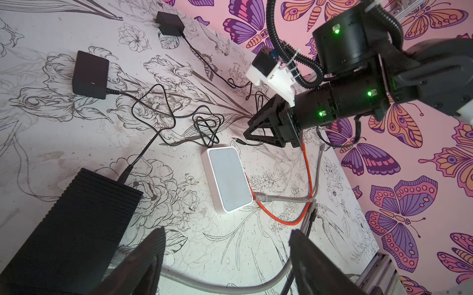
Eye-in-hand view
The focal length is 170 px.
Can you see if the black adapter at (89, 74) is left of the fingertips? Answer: yes
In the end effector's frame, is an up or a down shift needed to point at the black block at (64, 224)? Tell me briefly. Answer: It's down.
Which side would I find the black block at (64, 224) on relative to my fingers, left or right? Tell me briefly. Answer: Confirmed: left.
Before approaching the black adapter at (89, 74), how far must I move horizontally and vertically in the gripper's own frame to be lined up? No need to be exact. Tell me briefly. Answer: It's 0.17 metres to the left and 0.07 metres up.
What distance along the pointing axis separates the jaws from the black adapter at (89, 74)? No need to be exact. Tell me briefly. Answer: I'd say 0.17 metres.
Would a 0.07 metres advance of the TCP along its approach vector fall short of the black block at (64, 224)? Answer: no
